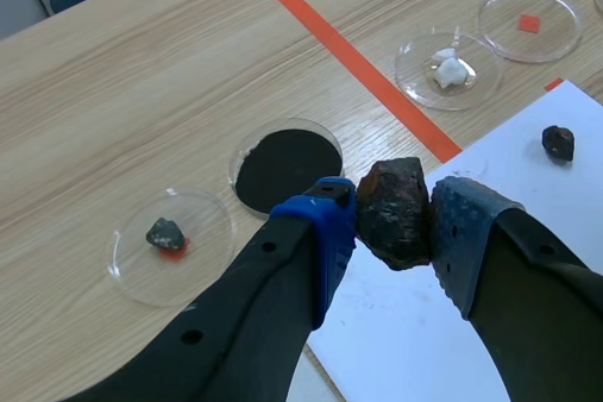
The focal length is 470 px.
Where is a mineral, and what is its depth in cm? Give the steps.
Location: (393, 212)
Edge pixels: (389, 159), (395, 270)
Apparent span = √((395 − 389)² + (270 − 159)²) = 111 px
Real span ≈ 3.4 cm
Depth = focal length × real span ÷ apparent span = 470 × 3.4 ÷ 111 = 14.4 cm
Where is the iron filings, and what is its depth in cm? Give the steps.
Location: (287, 164)
Edge pixels: (236, 191), (329, 140)
Apparent span = √((329 − 236)² + (191 − 140)²) = 106 px
Real span ≈ 8.3 cm
Depth = focal length × real span ÷ apparent span = 470 × 8.3 ÷ 106 = 36.8 cm
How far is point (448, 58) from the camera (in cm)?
39.5
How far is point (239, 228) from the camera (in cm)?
34.6
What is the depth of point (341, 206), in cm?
13.1
